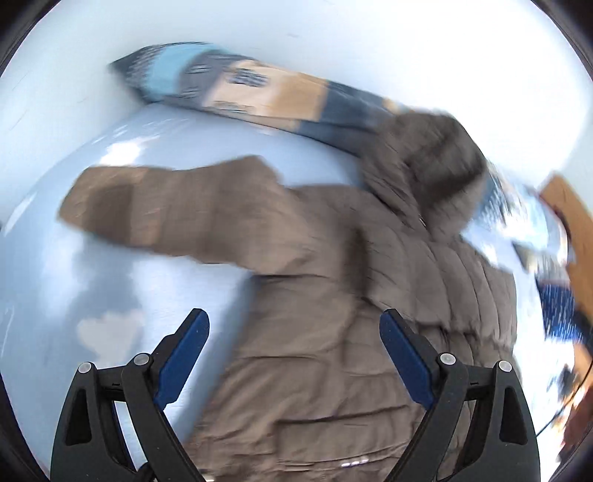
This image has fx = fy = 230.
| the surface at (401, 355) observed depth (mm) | 81 |
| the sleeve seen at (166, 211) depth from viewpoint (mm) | 262 |
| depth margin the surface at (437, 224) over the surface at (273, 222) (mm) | 132 |
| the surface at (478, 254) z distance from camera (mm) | 392 |
